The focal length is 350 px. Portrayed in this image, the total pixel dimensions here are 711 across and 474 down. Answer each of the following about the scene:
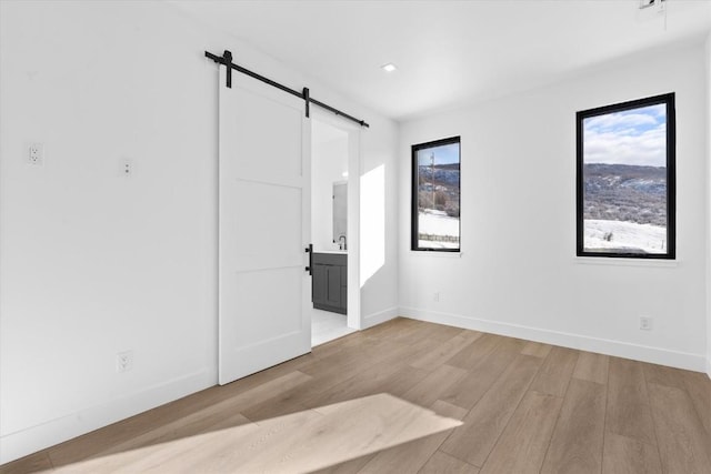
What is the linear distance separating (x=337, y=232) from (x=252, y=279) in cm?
315

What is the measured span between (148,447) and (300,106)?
9.38 ft

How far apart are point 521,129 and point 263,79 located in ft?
9.18

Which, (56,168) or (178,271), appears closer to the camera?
(56,168)

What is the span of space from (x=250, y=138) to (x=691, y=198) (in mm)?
3775

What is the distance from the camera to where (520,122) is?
3873 millimetres

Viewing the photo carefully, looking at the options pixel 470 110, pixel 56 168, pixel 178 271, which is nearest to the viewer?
pixel 56 168

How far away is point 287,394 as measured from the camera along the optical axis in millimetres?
2533

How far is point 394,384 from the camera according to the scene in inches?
106

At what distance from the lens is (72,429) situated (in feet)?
6.51

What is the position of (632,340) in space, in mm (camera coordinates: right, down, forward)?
(2591, 966, 3230)

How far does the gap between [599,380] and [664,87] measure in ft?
8.62

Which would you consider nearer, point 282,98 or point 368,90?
point 282,98

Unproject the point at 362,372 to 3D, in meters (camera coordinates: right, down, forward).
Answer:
(0.06, 1.16, 2.95)

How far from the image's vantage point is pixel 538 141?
148 inches

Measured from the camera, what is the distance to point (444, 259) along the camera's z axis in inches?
177

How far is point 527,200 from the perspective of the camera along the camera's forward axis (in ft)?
12.6

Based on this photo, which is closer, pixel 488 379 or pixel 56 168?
pixel 56 168

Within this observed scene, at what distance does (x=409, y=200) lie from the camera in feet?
15.8

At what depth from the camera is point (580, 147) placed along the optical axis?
3.53m

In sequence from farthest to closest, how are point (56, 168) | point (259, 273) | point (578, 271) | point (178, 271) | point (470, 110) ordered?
point (470, 110), point (578, 271), point (259, 273), point (178, 271), point (56, 168)

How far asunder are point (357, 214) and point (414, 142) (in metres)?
1.39

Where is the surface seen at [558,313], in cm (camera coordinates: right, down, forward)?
(214, 81, 364)
